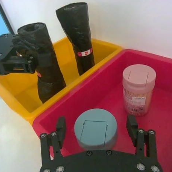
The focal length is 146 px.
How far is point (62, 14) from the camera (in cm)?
25.4
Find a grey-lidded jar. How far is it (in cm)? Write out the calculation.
Pixel: (95, 136)
Edges: (74, 129), (117, 129)
Size in the image = 117 − 74 = 43 px
Real size ≈ 4.9 cm
Depth = focal length × real size ÷ size in the image = 146 × 4.9 ÷ 43 = 16.6 cm
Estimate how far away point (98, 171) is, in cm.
9.6
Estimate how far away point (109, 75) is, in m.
0.284
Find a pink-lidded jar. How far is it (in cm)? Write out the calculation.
Pixel: (138, 89)
Edges: (122, 87), (152, 91)
Size in the image = √((152 − 122)² + (91 − 87)²) = 30 px
Real size ≈ 4.5 cm
Depth = focal length × real size ÷ size in the image = 146 × 4.5 ÷ 30 = 21.9 cm
